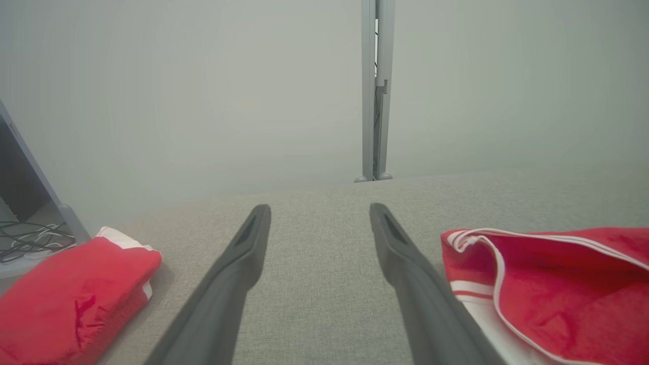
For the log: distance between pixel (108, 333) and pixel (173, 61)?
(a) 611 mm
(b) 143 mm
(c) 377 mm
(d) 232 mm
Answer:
a
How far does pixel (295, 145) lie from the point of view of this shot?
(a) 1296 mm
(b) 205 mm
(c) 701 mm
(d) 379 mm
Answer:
c
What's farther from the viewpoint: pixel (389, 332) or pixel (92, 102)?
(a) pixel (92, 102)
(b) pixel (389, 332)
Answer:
a
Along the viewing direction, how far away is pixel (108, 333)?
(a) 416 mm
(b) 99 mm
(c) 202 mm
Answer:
c
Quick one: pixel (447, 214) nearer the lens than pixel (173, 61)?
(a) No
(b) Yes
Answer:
b
